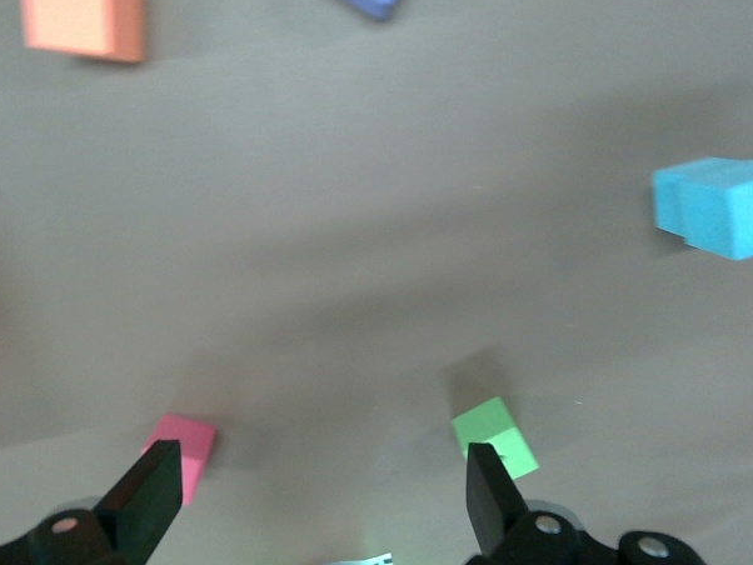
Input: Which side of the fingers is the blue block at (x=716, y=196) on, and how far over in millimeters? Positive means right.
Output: +303
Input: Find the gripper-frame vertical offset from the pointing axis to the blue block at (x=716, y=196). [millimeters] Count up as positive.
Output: +102
